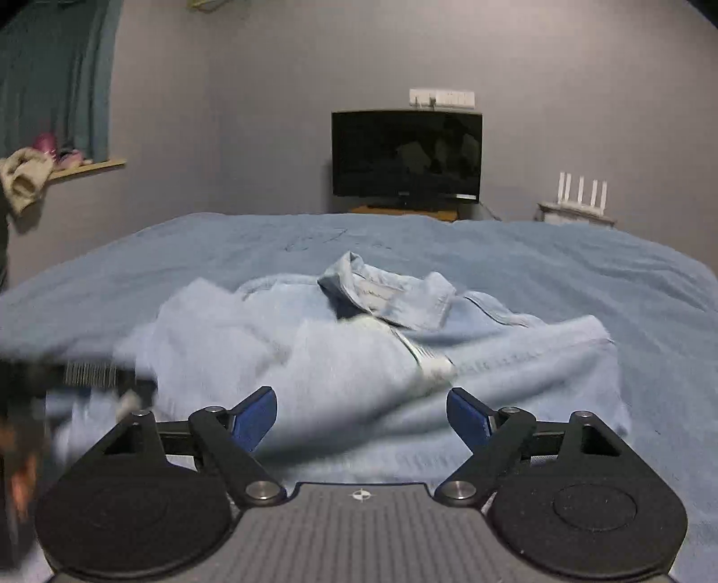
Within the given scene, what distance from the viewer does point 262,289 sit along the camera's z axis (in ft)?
1.546

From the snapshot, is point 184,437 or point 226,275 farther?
point 226,275

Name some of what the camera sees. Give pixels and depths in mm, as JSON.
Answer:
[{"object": "dark TV", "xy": [406, 155], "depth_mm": 1510}, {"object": "white router", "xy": [579, 203], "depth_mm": 1414}]

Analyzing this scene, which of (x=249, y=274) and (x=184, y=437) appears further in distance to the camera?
(x=249, y=274)

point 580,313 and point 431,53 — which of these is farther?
point 431,53

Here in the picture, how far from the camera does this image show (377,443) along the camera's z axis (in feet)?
0.815

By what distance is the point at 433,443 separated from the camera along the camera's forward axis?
250 millimetres

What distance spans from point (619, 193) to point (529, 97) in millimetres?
684

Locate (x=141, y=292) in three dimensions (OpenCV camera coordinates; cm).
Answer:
(-37.2, -3.8, 48.7)

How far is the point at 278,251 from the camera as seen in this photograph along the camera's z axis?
65.5 cm

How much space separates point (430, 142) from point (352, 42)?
0.822m

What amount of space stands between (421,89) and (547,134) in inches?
27.50

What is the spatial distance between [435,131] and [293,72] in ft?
3.199

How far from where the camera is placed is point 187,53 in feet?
5.201

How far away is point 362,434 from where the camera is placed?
0.252m

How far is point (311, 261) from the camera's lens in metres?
0.606

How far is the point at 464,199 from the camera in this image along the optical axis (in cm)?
152.3

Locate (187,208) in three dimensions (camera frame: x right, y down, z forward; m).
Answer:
(-1.177, -0.717, 2.008)
